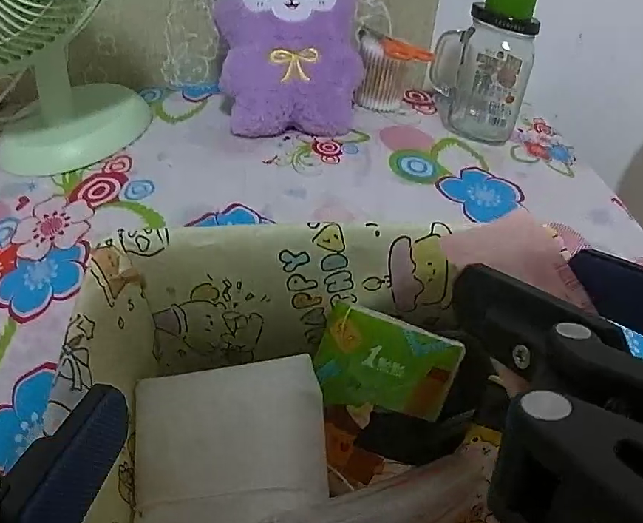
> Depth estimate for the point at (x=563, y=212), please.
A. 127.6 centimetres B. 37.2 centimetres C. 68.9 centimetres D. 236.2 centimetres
B
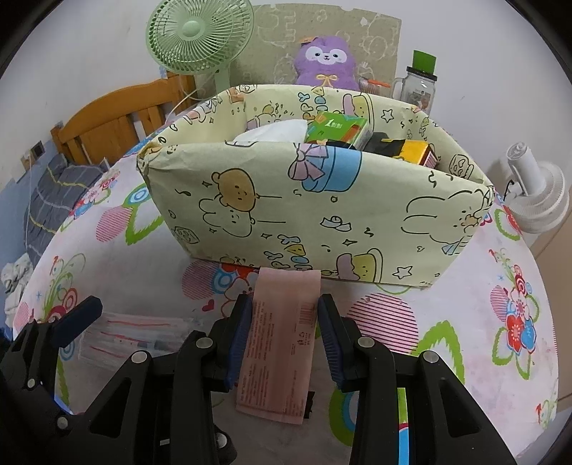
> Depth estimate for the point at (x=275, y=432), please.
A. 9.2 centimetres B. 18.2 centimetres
A
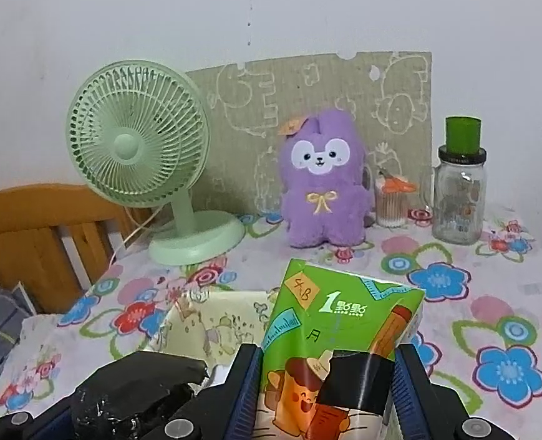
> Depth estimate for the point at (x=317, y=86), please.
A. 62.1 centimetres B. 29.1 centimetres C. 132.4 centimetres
A
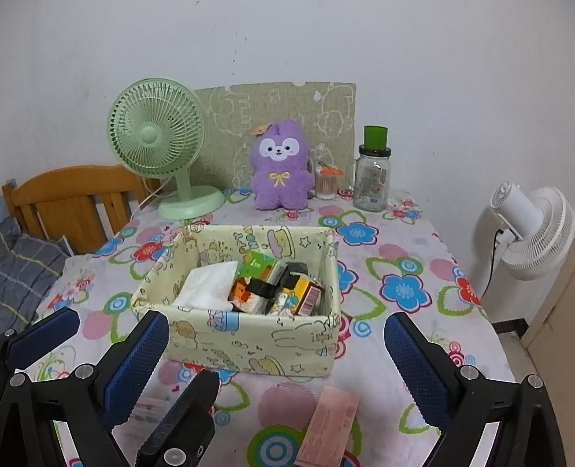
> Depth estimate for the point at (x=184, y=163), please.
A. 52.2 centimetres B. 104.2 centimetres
A
